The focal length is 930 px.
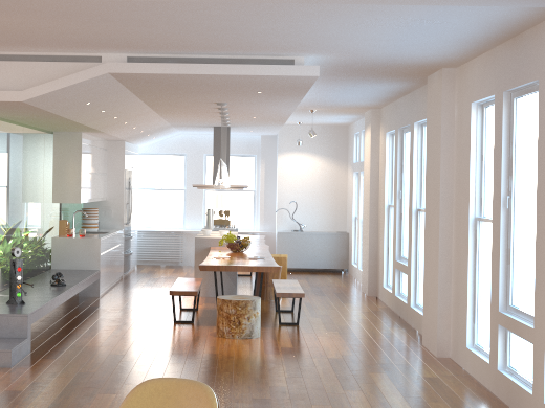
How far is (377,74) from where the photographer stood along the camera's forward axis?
930cm

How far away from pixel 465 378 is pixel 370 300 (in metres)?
5.12

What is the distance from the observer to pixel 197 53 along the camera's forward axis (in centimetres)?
795

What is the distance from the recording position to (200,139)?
17809 millimetres

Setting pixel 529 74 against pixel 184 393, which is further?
pixel 529 74

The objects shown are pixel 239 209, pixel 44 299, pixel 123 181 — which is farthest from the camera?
pixel 239 209

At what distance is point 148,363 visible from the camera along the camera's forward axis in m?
8.14

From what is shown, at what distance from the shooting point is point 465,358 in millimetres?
8183

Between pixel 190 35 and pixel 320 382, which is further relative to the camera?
pixel 320 382

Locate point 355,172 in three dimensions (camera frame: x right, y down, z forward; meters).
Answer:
(1.45, -0.56, 16.25)

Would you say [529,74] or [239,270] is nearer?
[529,74]

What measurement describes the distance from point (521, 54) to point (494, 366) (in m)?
2.40

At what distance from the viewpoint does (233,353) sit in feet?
28.7

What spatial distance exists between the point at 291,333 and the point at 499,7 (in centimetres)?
511

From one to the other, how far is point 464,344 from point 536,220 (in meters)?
2.22

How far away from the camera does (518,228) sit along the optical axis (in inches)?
274

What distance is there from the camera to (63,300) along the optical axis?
33.0 ft

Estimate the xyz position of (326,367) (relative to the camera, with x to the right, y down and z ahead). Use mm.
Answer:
(468, 1430, 8151)

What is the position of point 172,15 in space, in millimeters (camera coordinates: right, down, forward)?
(-663, -1253, 6119)

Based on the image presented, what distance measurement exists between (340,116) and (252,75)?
7.19 metres

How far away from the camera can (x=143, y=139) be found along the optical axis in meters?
16.0

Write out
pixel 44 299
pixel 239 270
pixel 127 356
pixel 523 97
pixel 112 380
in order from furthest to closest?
pixel 239 270 > pixel 44 299 > pixel 127 356 > pixel 112 380 > pixel 523 97

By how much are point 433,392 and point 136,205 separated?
10590 millimetres
